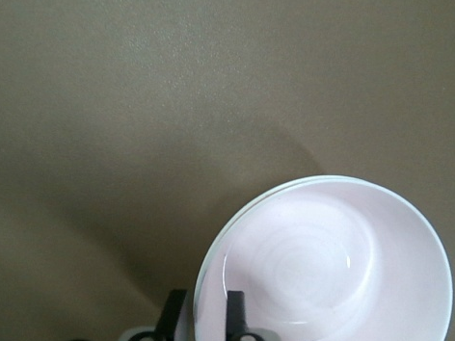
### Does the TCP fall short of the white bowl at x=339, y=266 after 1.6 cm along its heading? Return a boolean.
True

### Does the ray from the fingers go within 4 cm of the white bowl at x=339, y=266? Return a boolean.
False

